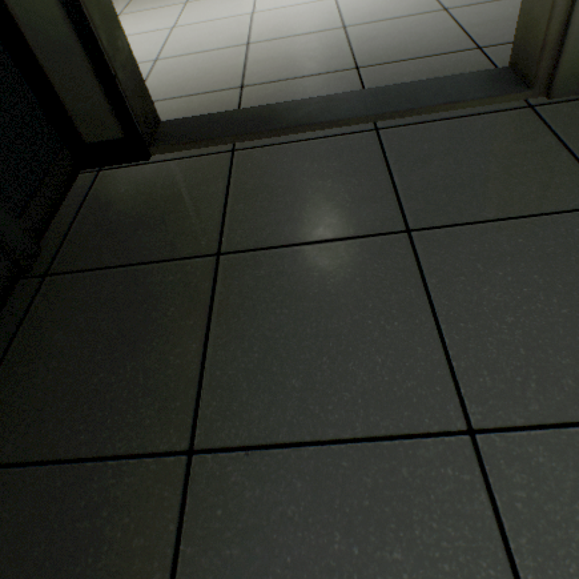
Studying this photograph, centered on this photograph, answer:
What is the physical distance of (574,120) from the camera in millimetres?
1255

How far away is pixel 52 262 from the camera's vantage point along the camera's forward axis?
1223 millimetres

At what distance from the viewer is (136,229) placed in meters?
1.26

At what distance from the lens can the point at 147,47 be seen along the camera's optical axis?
227 centimetres

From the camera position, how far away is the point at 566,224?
1.01 metres

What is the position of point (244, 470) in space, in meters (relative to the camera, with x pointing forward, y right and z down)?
(0.79, -0.08, 0.31)

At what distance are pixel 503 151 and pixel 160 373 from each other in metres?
1.12

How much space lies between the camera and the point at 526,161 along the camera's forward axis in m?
1.17

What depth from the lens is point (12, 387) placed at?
980 millimetres

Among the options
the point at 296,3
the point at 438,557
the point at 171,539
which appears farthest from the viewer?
the point at 296,3

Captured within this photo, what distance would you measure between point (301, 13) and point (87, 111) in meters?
1.51

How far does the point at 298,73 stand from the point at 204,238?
3.34 ft

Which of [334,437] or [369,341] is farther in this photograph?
[369,341]

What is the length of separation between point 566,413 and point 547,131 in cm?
89

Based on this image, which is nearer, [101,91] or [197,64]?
[101,91]

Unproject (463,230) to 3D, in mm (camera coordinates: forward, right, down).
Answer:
(1052, 433, -152)

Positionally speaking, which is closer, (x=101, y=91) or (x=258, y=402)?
(x=258, y=402)

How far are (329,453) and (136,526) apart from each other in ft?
1.13

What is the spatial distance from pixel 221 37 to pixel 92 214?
1.45 meters

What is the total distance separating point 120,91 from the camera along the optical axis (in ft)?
4.28

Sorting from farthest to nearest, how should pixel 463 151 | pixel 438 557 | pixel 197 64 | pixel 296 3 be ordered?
pixel 296 3 → pixel 197 64 → pixel 463 151 → pixel 438 557

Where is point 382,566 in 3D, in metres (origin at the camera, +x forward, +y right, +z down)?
(0.68, 0.14, 0.40)

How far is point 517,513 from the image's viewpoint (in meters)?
0.70
